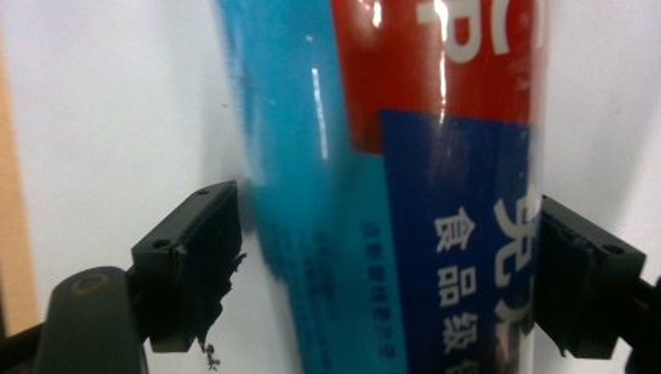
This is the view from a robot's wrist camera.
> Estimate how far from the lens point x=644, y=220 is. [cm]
11.9 centimeters
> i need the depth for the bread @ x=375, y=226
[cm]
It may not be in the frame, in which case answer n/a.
n/a
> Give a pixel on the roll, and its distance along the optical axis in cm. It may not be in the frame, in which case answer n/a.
x=390, y=156, 4.5 centimeters
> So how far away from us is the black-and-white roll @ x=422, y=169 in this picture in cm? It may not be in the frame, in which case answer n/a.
n/a
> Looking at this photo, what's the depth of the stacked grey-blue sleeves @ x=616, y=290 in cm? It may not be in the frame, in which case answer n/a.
n/a
